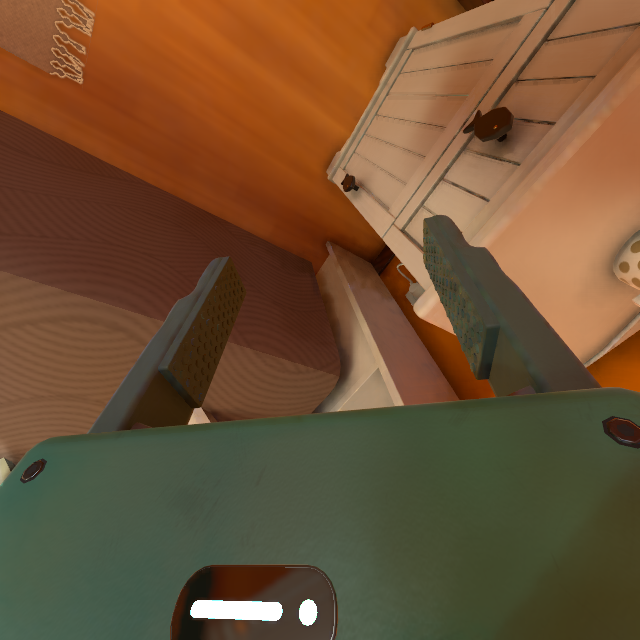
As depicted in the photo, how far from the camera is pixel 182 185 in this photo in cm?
83.3

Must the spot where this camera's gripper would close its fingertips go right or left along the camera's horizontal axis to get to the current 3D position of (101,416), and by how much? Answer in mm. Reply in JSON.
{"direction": "left", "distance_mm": 61}

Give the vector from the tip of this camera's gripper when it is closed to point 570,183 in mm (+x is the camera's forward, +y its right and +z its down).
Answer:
(106, 208, -84)

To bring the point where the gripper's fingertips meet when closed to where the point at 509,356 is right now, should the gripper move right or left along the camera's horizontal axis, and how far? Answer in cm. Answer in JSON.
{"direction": "right", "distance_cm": 4.2}

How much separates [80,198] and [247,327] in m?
0.407

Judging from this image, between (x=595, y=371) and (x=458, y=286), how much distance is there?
51.8cm

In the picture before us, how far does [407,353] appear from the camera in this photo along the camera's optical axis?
632 millimetres

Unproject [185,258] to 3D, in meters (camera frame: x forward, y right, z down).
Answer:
(0.603, -0.274, -0.125)

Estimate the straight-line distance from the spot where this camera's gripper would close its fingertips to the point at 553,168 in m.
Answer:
0.231

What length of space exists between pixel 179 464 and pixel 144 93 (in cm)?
95.0

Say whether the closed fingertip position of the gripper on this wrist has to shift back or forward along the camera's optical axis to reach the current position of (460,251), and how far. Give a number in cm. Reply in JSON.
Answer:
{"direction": "back", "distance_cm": 4.4}

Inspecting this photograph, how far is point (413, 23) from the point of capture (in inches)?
27.75

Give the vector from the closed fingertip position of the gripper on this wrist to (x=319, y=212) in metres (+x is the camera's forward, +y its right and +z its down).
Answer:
(0.795, -0.005, -0.310)

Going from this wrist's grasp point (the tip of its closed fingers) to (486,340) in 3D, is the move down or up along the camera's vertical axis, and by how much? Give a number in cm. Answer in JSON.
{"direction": "down", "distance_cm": 3.6}

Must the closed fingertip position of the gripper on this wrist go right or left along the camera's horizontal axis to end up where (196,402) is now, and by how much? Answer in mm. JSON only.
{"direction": "left", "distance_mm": 45}

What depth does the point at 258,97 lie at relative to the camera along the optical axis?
2.436 feet

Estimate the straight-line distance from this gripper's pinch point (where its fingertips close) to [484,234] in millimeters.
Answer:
206

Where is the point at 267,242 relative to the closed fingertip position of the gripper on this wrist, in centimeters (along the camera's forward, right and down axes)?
(76.9, -16.5, -20.8)

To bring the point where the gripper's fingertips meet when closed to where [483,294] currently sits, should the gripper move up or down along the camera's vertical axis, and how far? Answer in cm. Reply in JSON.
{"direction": "down", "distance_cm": 2.4}

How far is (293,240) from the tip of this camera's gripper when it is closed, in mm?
874
